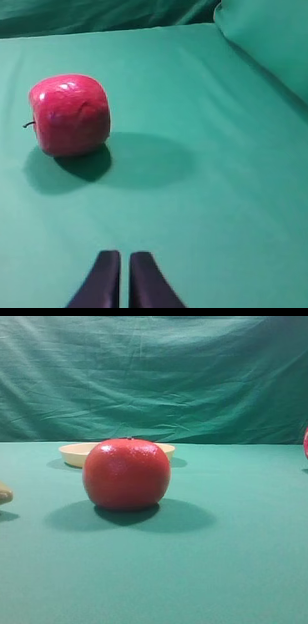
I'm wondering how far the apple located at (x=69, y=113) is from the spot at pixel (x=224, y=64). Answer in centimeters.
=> Approx. 28.1 centimetres.
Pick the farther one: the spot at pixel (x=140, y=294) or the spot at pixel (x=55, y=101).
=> The spot at pixel (x=55, y=101).
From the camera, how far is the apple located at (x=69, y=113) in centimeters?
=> Approx. 34.4 centimetres.
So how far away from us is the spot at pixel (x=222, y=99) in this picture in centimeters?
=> Approx. 48.3 centimetres.
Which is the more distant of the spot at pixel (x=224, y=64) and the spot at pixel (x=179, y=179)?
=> The spot at pixel (x=224, y=64).
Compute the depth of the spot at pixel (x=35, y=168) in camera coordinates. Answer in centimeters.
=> Approx. 38.3 centimetres.
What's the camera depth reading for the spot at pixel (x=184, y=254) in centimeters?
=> Approx. 29.9 centimetres.
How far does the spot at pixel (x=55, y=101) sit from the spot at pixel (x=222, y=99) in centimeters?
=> Approx. 21.3 centimetres.
